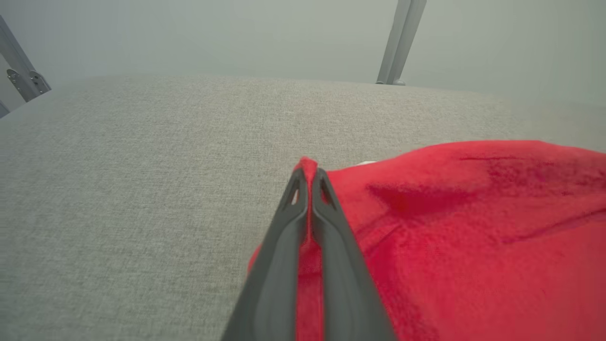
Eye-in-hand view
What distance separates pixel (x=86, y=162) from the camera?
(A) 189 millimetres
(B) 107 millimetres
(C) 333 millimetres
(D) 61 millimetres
A
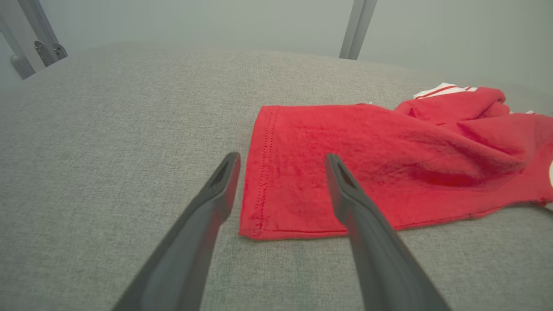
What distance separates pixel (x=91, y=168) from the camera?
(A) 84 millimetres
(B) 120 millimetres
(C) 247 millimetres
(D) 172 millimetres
D
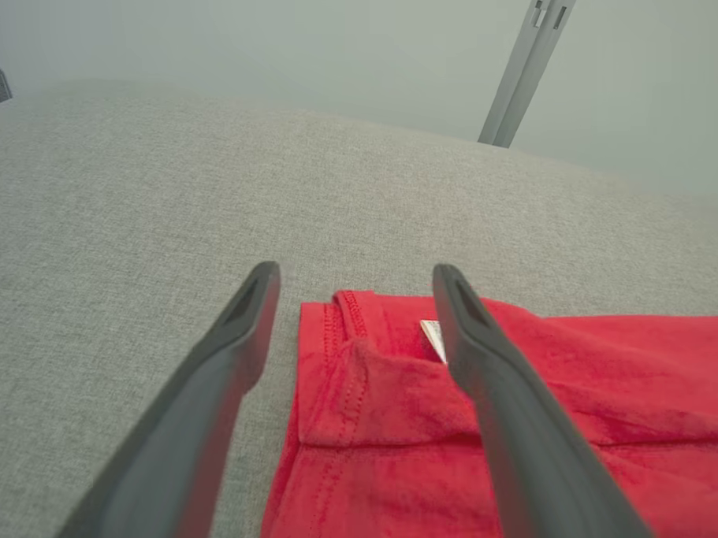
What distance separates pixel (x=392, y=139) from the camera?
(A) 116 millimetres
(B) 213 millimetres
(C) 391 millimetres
C
